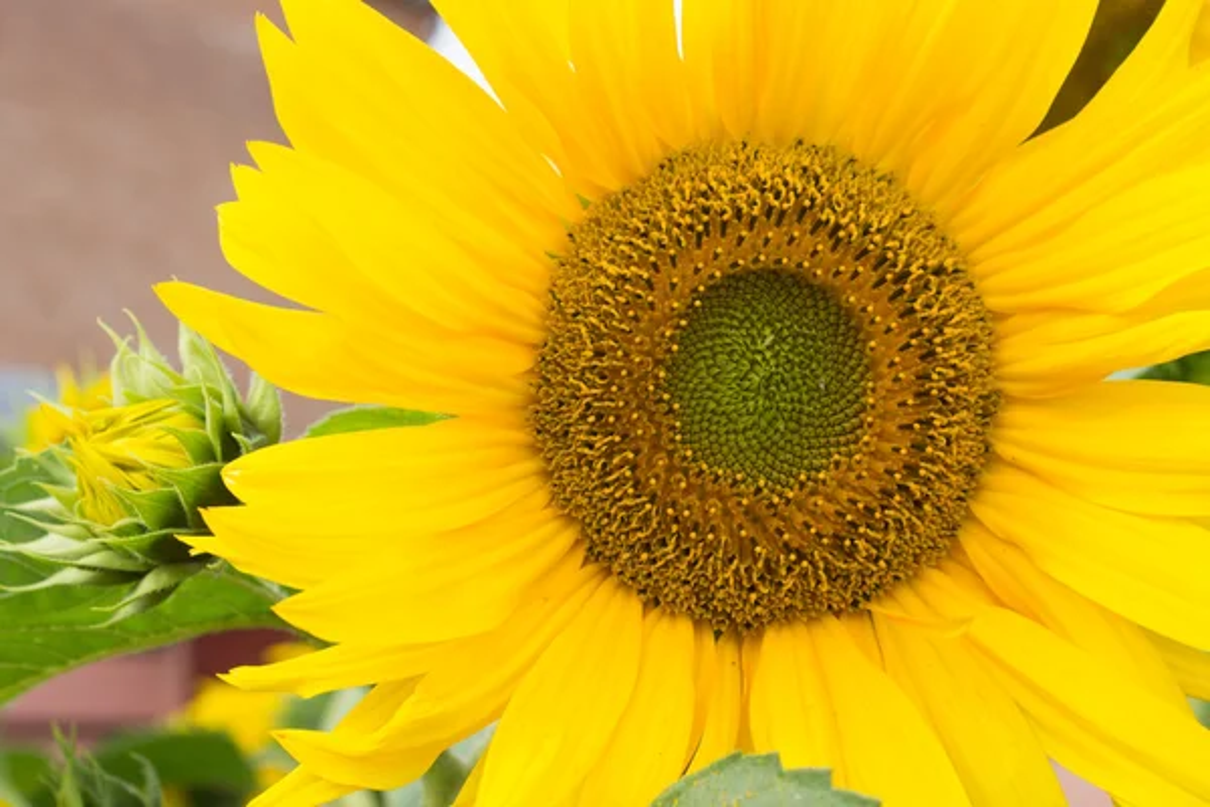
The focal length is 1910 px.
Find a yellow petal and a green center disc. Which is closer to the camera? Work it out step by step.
Yellow petal: pixel (357, 356), depth ≈ 37.5 cm
Green center disc: pixel (769, 378), depth ≈ 42.4 cm
Compare the depths: 37.5 < 42.4
Answer: yellow petal
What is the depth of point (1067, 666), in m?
0.39
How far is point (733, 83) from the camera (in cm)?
39.7
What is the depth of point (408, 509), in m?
0.38
